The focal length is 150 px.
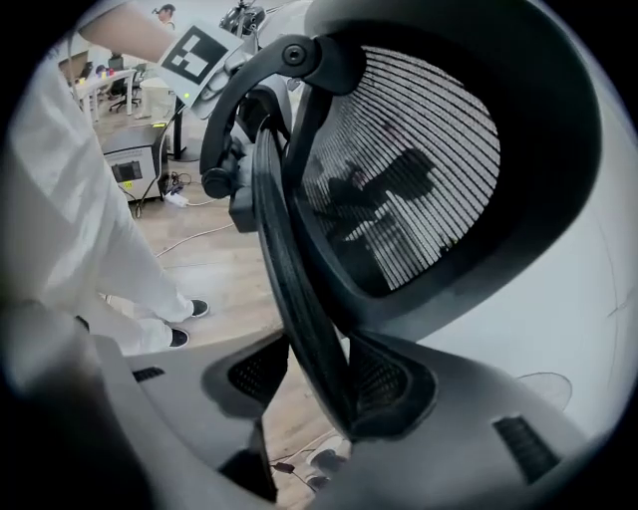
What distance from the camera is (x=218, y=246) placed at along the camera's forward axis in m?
0.978

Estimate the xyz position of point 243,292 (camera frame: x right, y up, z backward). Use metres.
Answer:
(-0.513, -0.252, -0.929)

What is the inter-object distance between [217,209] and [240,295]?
0.767 meters

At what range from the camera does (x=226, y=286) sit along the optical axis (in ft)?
2.903

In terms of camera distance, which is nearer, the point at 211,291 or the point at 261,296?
the point at 211,291

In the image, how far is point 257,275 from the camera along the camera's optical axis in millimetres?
1043

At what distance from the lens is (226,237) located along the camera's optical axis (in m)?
1.047

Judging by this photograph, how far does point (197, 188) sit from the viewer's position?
3.554 ft

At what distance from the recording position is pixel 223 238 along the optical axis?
1.029m

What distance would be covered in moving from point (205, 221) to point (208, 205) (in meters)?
0.179

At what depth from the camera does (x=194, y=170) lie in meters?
1.139

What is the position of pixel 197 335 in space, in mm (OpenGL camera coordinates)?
(-700, -461, -659)

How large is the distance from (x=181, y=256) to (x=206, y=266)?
7.58 inches

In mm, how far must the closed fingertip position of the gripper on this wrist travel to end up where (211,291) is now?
999

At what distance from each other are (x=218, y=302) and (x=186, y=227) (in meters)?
0.625

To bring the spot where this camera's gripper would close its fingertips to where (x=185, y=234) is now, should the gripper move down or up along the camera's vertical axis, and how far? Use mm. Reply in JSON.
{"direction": "up", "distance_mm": 201}

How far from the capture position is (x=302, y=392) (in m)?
0.773

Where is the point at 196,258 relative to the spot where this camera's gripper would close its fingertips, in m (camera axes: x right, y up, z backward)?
(-0.829, 0.029, -0.746)

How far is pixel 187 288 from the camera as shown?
742 millimetres

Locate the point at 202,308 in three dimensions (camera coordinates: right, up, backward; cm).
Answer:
(-70.1, -31.9, -73.7)

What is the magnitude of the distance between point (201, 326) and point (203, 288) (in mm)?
234

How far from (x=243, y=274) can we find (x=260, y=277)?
0.404ft
